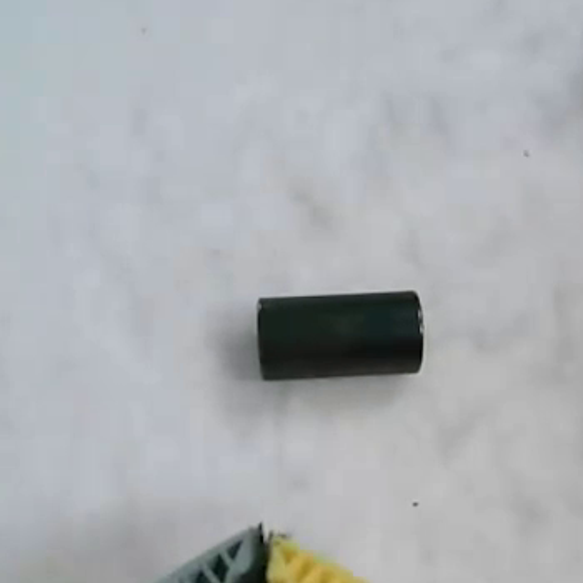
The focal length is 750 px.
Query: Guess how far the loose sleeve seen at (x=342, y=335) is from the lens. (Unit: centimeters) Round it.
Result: Estimated at 15 centimeters.
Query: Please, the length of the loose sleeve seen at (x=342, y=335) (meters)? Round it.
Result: About 0.03 meters.
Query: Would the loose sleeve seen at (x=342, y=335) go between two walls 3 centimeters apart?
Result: yep
